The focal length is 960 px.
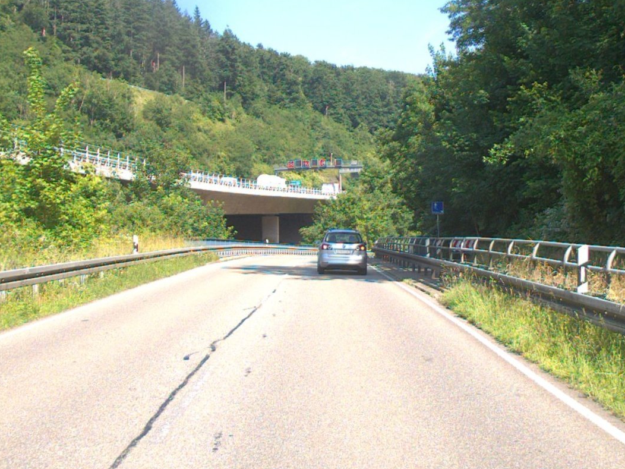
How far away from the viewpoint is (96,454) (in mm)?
6564

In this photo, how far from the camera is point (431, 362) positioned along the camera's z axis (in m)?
11.3

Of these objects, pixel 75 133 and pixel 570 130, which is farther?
pixel 75 133

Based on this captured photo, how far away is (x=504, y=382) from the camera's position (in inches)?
390

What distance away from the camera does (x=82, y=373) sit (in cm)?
1033

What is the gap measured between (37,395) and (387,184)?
220 ft

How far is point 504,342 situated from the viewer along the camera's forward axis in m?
13.2

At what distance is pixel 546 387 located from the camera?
9518 mm

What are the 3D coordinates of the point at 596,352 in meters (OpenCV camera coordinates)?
(3.07, 1.21, 10.32)

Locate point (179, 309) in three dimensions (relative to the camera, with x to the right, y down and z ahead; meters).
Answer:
(-2.54, 1.36, 18.53)

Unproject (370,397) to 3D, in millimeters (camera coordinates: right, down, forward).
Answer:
(537, 1432, 8875)

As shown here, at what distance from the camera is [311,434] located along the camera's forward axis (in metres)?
7.23

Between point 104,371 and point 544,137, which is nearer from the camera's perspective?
point 104,371

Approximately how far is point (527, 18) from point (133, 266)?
20128 millimetres

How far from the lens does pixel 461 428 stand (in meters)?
7.56

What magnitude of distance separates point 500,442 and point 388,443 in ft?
2.75

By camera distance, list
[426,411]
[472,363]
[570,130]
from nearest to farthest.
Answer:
1. [426,411]
2. [472,363]
3. [570,130]

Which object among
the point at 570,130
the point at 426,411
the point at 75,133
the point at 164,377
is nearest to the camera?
the point at 426,411

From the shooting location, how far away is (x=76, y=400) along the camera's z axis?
874 cm

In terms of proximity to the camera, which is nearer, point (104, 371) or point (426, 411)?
point (426, 411)

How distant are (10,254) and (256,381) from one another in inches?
661

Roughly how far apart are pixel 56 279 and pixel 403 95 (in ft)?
202

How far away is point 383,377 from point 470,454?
3466 mm
